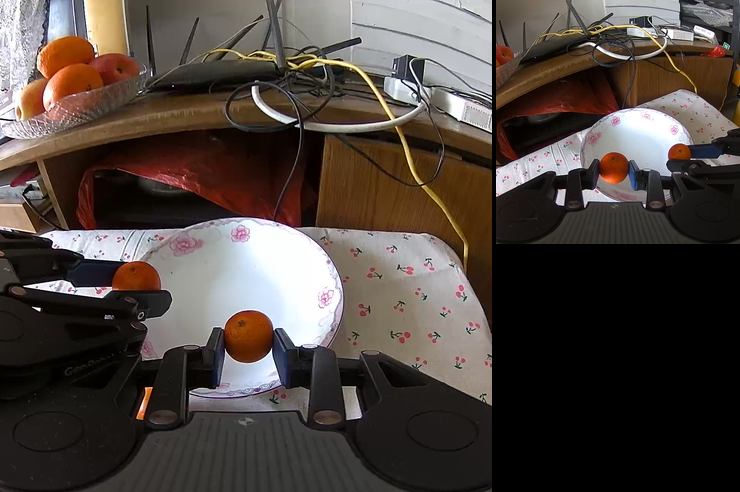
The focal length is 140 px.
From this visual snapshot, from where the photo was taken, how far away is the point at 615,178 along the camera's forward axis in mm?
133

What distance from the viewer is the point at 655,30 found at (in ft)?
1.10

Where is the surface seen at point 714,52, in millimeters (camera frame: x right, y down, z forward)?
(298, -220, 315)

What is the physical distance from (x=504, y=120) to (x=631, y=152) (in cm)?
31.4

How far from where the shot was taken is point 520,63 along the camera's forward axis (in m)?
0.27

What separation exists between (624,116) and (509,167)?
0.868 ft

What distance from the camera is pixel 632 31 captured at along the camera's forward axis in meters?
0.42

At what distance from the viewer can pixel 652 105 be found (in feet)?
1.03

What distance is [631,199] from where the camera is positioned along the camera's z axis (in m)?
0.16

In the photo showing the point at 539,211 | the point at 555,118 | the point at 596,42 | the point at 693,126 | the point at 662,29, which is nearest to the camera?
the point at 539,211

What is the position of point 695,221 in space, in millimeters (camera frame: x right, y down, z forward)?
(33, 41, 41)

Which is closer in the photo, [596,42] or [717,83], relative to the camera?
[596,42]

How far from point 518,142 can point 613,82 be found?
345 millimetres

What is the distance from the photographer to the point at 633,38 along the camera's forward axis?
39.3 centimetres

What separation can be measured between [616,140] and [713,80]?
40.2cm

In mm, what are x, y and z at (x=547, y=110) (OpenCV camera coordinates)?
(-159, -29, 286)

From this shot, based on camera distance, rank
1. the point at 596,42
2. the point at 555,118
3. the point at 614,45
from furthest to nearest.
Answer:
the point at 555,118 → the point at 596,42 → the point at 614,45

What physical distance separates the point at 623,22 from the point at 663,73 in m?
0.36

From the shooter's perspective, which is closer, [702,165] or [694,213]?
[694,213]

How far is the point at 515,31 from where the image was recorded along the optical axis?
357mm

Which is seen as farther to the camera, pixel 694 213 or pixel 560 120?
pixel 560 120

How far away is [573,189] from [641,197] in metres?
0.12

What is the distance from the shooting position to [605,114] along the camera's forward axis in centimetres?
36.4
